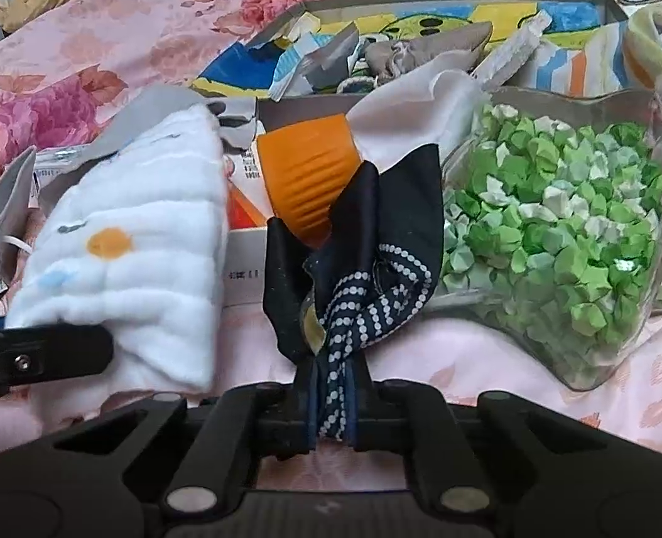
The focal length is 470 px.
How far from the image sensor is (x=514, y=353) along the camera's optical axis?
0.17 meters

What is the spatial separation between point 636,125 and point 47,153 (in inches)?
15.11

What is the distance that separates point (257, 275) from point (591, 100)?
0.18 metres

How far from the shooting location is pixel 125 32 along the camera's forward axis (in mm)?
504

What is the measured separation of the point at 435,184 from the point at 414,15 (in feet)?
1.20

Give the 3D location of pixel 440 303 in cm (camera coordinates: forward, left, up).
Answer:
(17.8, -4.3, -1.4)

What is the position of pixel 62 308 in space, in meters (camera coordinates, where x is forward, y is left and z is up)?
(0.137, 0.089, -0.014)

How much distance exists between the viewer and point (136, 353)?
149mm

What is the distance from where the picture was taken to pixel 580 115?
0.20 m

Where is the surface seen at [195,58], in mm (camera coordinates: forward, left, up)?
(456, 148, 228)

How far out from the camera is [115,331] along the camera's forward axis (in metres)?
0.15

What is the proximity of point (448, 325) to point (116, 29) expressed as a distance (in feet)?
1.84

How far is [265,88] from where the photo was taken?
15.26 inches

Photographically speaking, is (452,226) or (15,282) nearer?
(452,226)

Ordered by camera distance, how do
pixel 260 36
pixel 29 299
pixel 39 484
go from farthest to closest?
pixel 260 36 → pixel 29 299 → pixel 39 484

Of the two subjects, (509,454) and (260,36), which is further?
(260,36)

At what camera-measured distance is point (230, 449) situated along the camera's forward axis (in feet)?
0.23

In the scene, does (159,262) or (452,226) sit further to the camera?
(452,226)

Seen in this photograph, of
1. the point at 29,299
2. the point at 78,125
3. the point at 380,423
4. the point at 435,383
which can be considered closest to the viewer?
the point at 380,423

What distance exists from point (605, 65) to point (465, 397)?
236mm

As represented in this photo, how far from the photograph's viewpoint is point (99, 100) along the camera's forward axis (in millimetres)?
387

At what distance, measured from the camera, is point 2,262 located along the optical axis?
20.1cm

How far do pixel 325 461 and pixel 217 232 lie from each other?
0.09m
